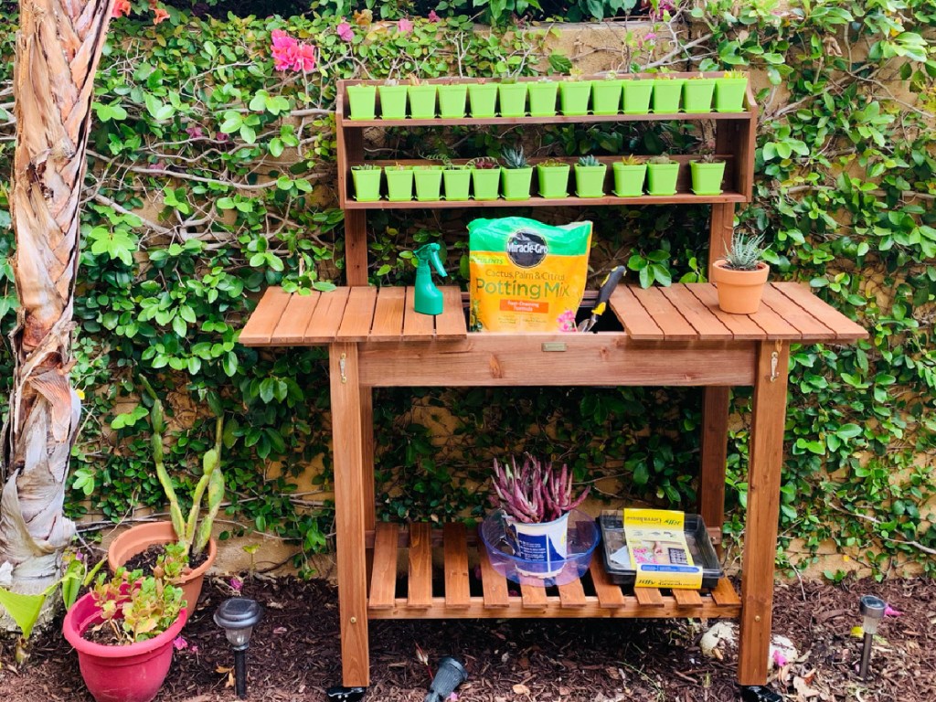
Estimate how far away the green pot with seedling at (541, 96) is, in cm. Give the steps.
Edges: (543, 80), (543, 116)
True size ≈ 10.6 cm
Apparent size = 116 - 80 = 36 px
Focal length ≈ 940 px
Distance = focal length · true size / apparent size = 940 · 10.6 / 36 = 276.8 cm
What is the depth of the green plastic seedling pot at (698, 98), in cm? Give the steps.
Edges: (699, 78), (699, 113)
True size ≈ 10.4 cm
Apparent size = 113 - 78 = 35 px
Distance = focal length · true size / apparent size = 940 · 10.4 / 35 = 279.3 cm
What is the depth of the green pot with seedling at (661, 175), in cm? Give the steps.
Edges: (663, 154), (663, 195)
True size ≈ 12.2 cm
Apparent size = 195 - 154 = 41 px
Distance = focal length · true size / apparent size = 940 · 12.2 / 41 = 279.7 cm
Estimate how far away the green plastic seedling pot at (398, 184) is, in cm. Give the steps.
Edges: (398, 166), (398, 202)
True size ≈ 10.6 cm
Apparent size = 202 - 166 = 36 px
Distance = focal length · true size / apparent size = 940 · 10.6 / 36 = 276.8 cm
